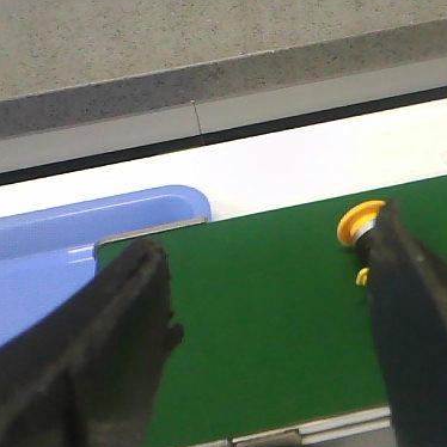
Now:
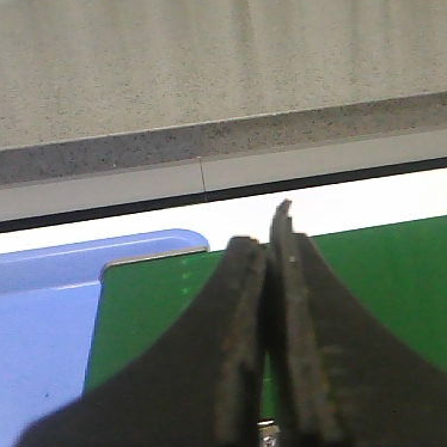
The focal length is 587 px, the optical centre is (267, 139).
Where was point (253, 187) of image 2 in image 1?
[253, 126]
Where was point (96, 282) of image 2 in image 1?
[91, 246]
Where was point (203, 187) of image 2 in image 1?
[199, 129]
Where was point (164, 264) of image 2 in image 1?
[161, 242]
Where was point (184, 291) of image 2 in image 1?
[185, 275]
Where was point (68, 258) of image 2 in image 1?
[59, 224]
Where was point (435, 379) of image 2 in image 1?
on the gripper
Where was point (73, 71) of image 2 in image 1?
out of view
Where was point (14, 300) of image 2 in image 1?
[7, 269]
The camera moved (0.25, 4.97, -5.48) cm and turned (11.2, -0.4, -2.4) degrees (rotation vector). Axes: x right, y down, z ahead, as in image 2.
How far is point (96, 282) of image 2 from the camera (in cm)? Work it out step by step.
Match in image 1: (91, 246)
Lens distortion: small
Corrected for the turn = (91, 246) rotated by (-11.2, 0.4, 2.4) degrees = (79, 362)
Parallax in y = 362 - 282 = 80 px
Pixels from centre = 362 - 139 = 223 px
Depth = (focal length · move down - pixels from centre · move ahead) / parallax = (587 · 4.97 - 223 · (-5.48)) / 80 = (2917.39 - (-1222.04)) / 80 = 4139.43 / 80 = 51.7 cm
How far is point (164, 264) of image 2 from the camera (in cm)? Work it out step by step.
Match in image 1: (161, 242)
Lens distortion: small
Corrected for the turn = (161, 242) rotated by (-11.2, 0.4, 2.4) degrees = (153, 361)
Parallax in y = 361 - 264 = 97 px
Pixels from centre = 361 - 139 = 222 px
Depth = (focal length · move down - pixels from centre · move ahead) / parallax = (587 · 4.97 - 222 · (-5.48)) / 97 = (2917.39 - (-1216.56)) / 97 = 4133.95 / 97 = 42.6 cm
